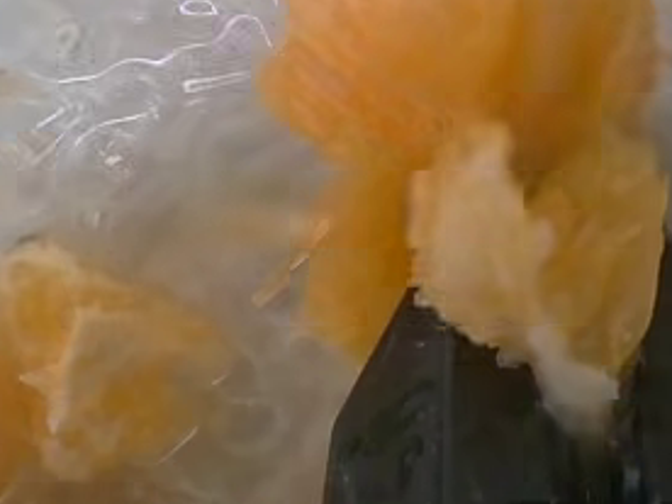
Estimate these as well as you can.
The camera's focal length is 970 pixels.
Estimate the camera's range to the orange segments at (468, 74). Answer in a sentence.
It's roughly 0.069 m from the lens.

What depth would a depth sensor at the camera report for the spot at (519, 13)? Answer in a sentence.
Its depth is about 0.067 m.

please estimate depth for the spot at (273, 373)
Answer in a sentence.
That's 0.108 m.

